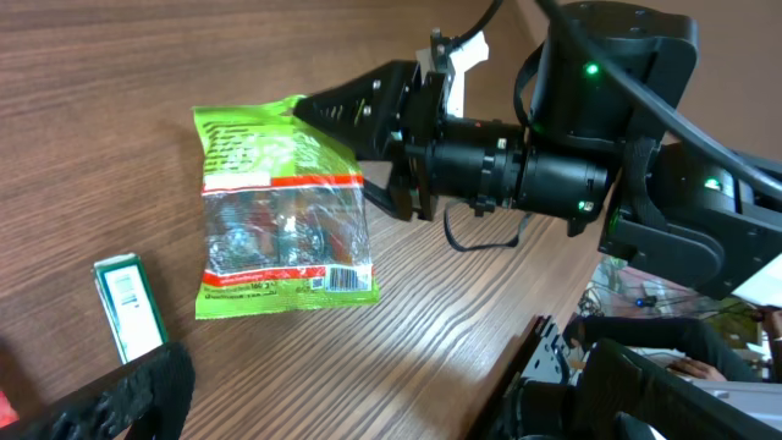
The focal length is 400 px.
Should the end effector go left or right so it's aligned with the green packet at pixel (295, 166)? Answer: From what I can see, left.
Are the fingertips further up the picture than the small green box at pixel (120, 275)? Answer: No.
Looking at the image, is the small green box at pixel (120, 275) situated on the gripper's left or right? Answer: For the small green box at pixel (120, 275), it's left.
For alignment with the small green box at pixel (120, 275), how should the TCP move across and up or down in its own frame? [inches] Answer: To center the small green box at pixel (120, 275) on the tool axis, the gripper moves 6.5 inches left and 2.5 inches down.
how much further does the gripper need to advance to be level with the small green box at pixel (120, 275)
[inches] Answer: That'd be 5.1 inches.
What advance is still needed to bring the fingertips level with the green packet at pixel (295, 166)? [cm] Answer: 19.5 centimeters from the fingertips.
